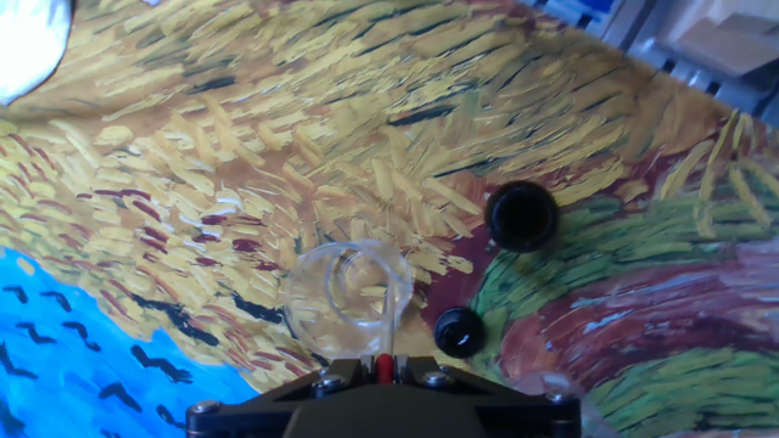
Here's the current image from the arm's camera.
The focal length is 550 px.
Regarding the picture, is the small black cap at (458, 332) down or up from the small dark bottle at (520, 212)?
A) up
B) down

B)

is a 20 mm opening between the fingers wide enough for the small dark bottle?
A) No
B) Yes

A)

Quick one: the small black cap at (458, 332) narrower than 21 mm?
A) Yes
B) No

B)

